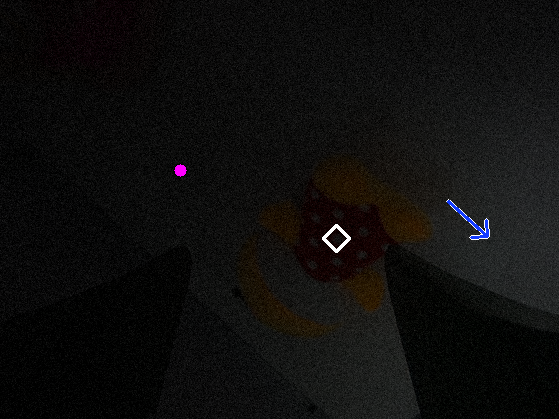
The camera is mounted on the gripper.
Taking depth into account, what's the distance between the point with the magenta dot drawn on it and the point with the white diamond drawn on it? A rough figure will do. 0.23m
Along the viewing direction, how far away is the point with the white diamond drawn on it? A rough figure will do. 0.26m
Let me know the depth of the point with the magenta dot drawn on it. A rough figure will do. 0.41m
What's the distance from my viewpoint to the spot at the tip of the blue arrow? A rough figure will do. 0.27m
